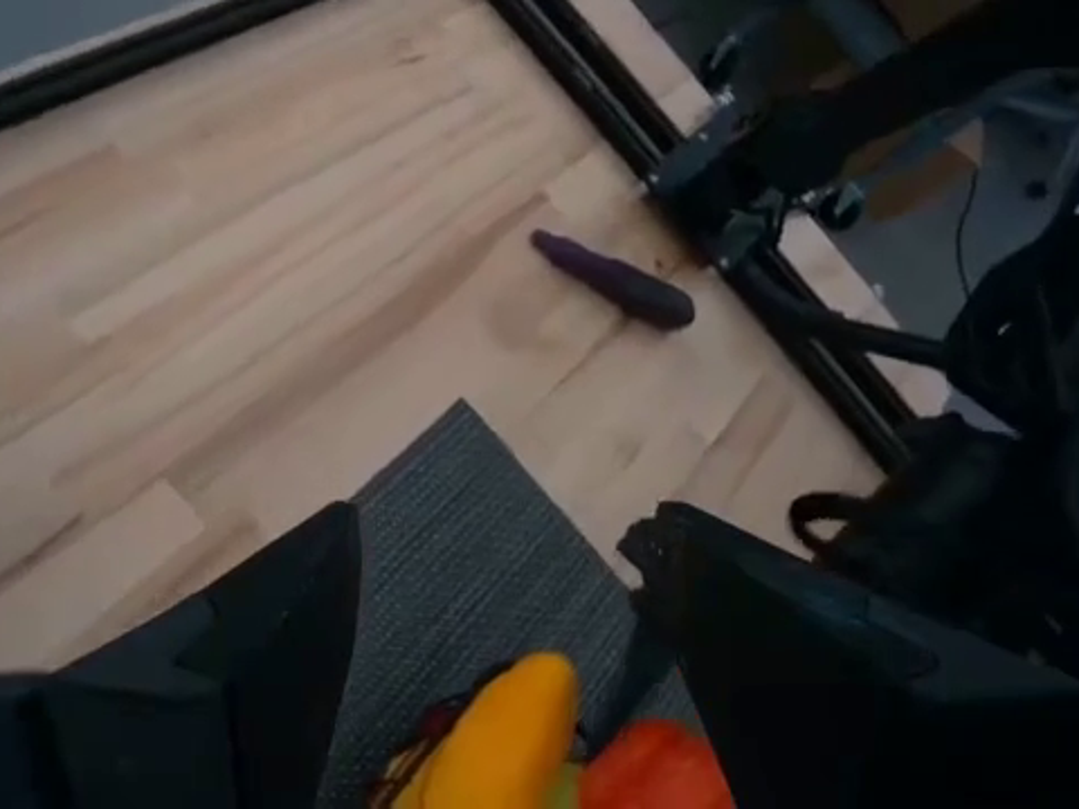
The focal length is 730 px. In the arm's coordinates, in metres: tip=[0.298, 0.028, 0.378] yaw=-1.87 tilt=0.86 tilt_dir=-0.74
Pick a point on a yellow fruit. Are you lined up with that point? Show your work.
Yellow fruit: at (488, 731)
Going straight down, the gripper lands at: (179, 678)
Offset right in the picture ≈ 0.126 m
Offset up in the picture ≈ -0.029 m
Picture right, in the arm's axes = (cos(yaw), sin(yaw)) = (cos(-1.87), sin(-1.87)) = (-0.295, -0.956)
Picture up, in the arm's axes = (-sin(yaw), cos(yaw)) = (0.956, -0.295)
Move = offset right × picture right + offset up × picture up = 0.126 × (-0.295, -0.956) + (-0.029) × (0.956, -0.295) = (-0.065, -0.112) m
Target = tip + move = (0.298, 0.028) + (-0.065, -0.112) = (0.233, -0.084) m
Distance to move = √((-0.065)² + (-0.112)²) = 0.129 m
Lined up (within 0.02 m)? 0.129 ≥ 0.02, so no
